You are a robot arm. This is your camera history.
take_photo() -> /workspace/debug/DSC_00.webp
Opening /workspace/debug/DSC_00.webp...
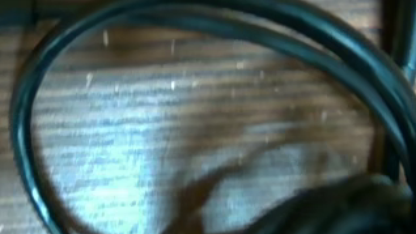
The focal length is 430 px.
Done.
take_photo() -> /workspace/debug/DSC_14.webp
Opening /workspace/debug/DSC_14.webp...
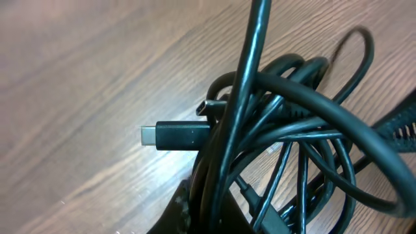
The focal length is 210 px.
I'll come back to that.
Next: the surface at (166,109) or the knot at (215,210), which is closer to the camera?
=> The knot at (215,210)
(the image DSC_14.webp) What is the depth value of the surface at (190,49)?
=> 38.6 cm
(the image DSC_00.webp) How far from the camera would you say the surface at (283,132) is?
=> 11.6 cm
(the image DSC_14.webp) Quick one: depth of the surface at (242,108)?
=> 6.7 cm
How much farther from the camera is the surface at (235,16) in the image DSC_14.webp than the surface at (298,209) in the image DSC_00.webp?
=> 32.8 cm
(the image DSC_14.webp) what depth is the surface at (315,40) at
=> 41.6 cm
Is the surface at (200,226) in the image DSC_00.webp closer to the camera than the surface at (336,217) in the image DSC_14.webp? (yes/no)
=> Yes
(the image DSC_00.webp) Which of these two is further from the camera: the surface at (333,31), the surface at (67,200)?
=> The surface at (67,200)
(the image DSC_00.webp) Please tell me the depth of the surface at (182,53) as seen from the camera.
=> 10.2 cm
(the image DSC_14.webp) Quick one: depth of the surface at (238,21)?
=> 41.5 cm
